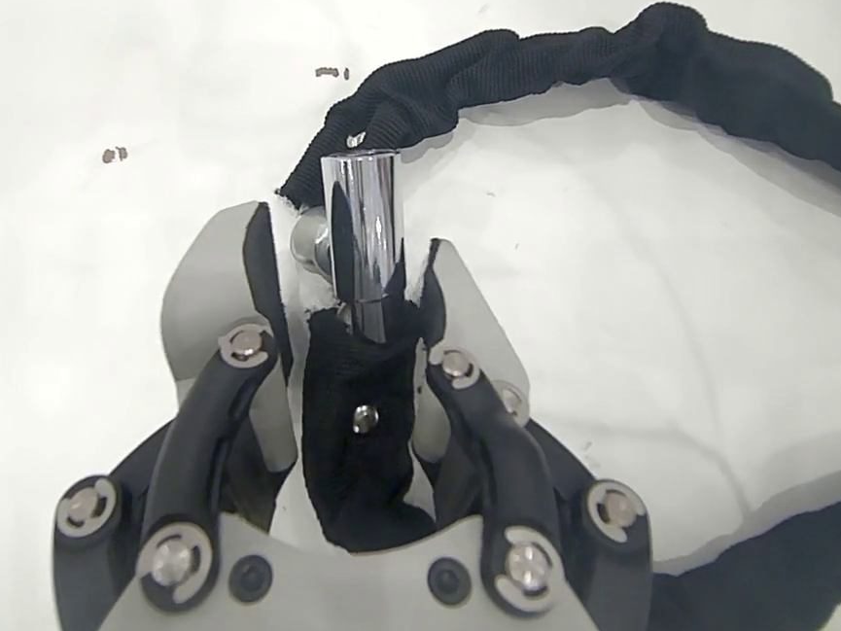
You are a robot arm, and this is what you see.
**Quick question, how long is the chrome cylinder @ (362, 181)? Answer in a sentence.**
I'd guess 4.7 centimetres.

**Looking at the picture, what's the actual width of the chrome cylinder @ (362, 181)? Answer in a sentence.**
I'd say 1.8 centimetres.

